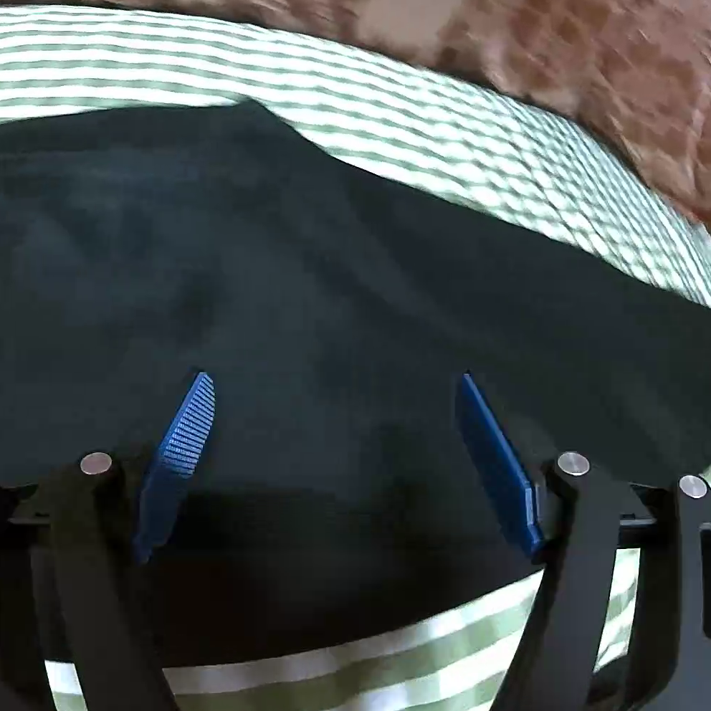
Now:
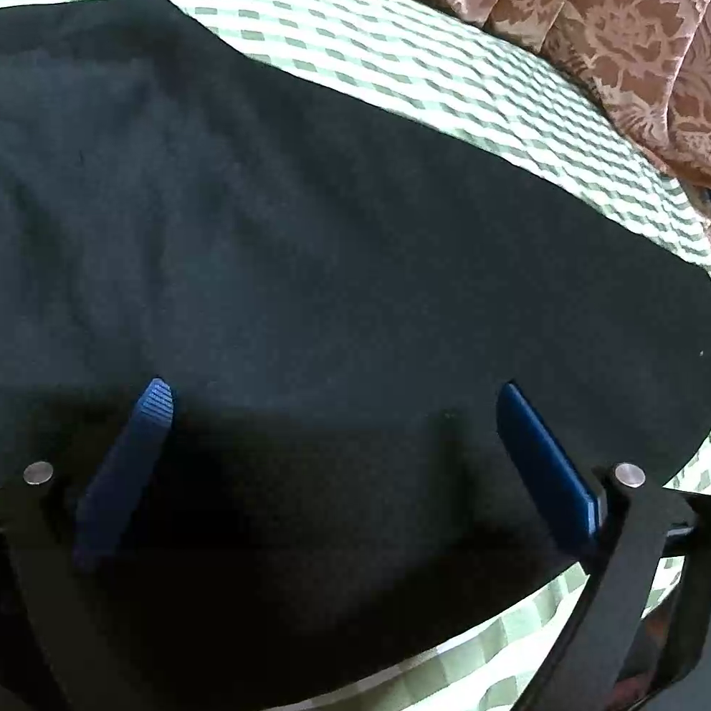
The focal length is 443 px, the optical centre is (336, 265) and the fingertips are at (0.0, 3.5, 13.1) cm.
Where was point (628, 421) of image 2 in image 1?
[645, 444]
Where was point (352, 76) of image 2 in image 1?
[412, 162]
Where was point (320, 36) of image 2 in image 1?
[384, 127]
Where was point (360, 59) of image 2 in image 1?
[418, 145]
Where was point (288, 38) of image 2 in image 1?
[358, 130]
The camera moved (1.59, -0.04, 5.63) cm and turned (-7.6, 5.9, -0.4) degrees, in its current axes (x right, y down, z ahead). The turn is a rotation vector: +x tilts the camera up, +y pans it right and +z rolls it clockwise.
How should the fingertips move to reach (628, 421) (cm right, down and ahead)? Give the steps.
Match in image 1: (645, 444)
Lens distortion: too large to triangulate
Estimated depth ~ 18.6 cm
Right of the camera ~ 15.5 cm
Down from the camera ~ 8.2 cm
From the fingertips = (right, down, depth) - fingertips = (15.5, 8.2, 18.6) - (0.0, 3.5, 13.1) = (15.5, 4.7, 5.5) cm
If I closed now, would that point be between the fingertips? no
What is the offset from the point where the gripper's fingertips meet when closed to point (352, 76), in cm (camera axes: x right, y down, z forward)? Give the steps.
Match in image 1: (412, 162)
Lens distortion: too large to triangulate
Estimated depth ~ 27.1 cm
Right of the camera ~ 1.0 cm
Down from the camera ~ -12.4 cm
From the fingertips = (right, down, depth) - fingertips = (1.0, -12.4, 27.1) - (0.0, 3.5, 13.1) = (1.0, -15.9, 14.0) cm
If I closed now, would that point be between the fingertips? no
